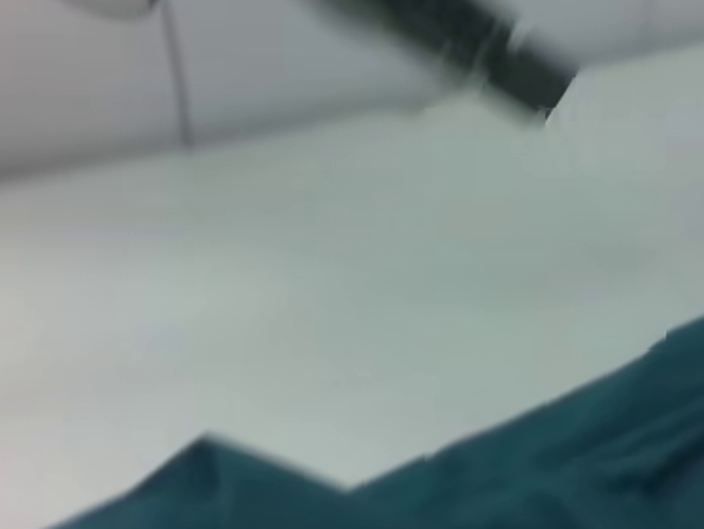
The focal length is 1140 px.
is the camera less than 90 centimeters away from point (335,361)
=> Yep.
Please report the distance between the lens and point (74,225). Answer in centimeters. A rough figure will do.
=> Around 68 centimeters.
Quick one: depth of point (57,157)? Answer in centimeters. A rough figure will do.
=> Around 76 centimeters.
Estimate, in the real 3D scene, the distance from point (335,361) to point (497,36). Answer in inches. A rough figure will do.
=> Around 6 inches.
